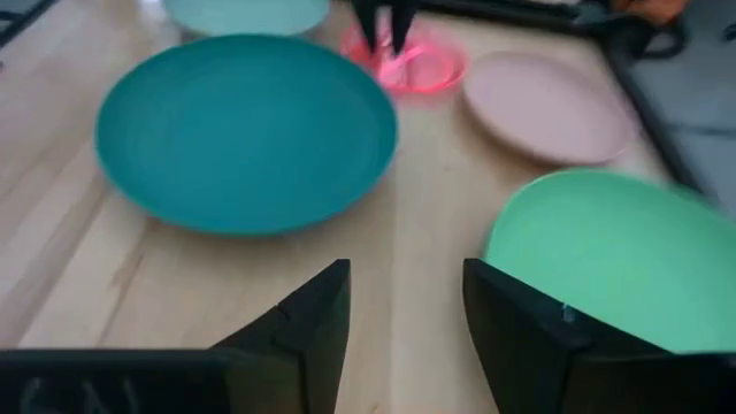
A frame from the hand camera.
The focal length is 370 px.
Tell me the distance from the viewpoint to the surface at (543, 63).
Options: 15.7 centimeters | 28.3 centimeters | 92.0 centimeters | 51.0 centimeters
51.0 centimeters

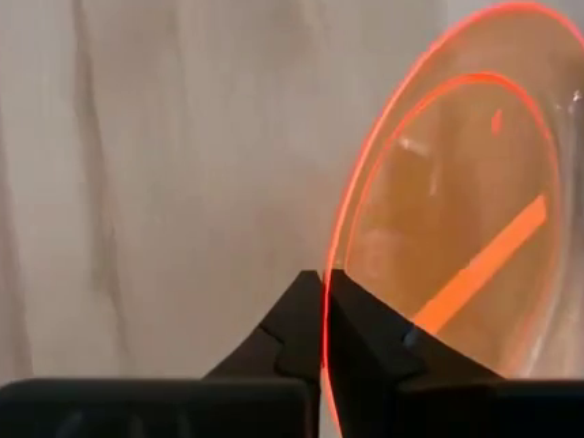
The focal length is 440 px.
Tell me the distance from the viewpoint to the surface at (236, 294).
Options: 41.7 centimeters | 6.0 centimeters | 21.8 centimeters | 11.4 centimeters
21.8 centimeters

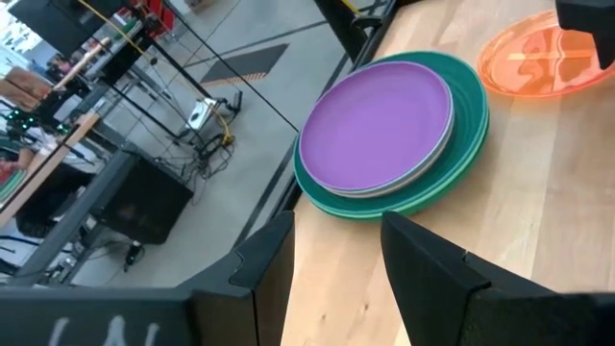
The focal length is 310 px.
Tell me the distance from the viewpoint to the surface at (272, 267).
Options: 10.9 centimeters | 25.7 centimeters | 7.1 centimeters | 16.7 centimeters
7.1 centimeters

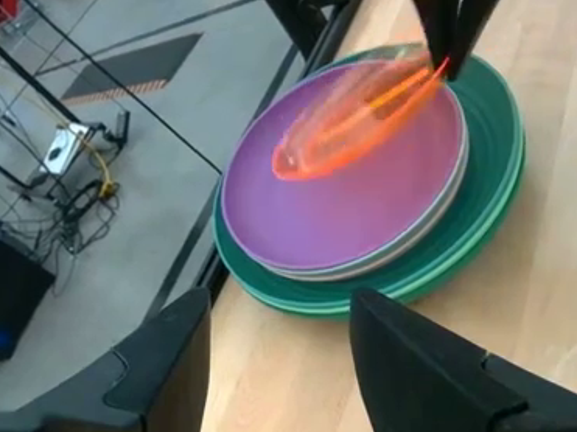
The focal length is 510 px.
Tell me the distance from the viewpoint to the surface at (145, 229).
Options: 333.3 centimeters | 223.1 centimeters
223.1 centimeters

